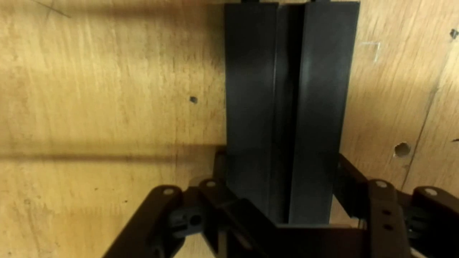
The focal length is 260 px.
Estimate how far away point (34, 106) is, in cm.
15.1
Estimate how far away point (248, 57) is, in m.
0.127
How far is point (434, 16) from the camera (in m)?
0.138
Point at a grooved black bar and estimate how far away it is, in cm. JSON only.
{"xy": [330, 17], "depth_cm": 12.1}
